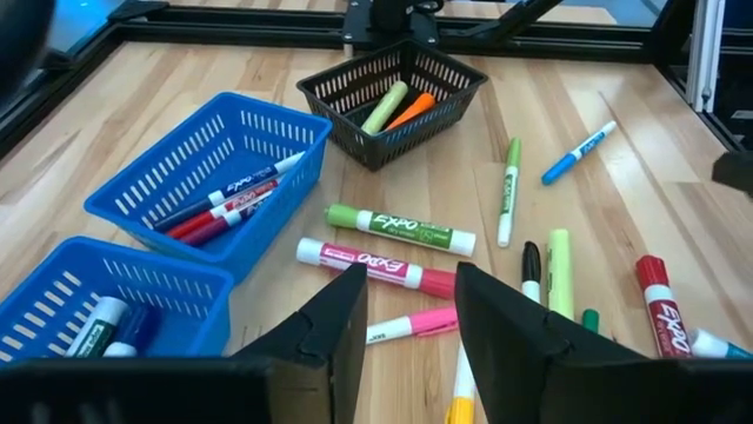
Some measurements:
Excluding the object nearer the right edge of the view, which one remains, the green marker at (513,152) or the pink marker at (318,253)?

The pink marker

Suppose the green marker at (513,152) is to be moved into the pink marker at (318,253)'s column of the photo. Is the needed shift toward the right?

No

